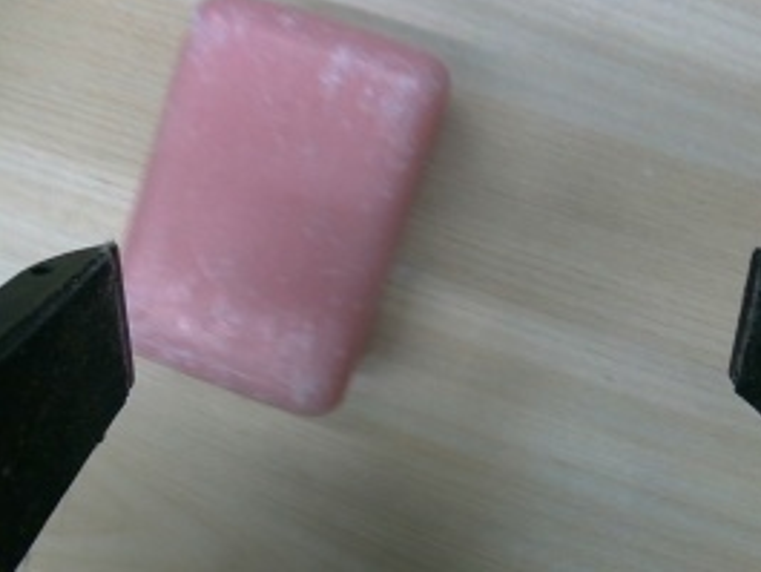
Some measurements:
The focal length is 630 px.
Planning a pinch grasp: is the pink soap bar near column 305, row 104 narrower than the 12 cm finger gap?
yes

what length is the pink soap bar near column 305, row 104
Best guess, 7.4 cm.

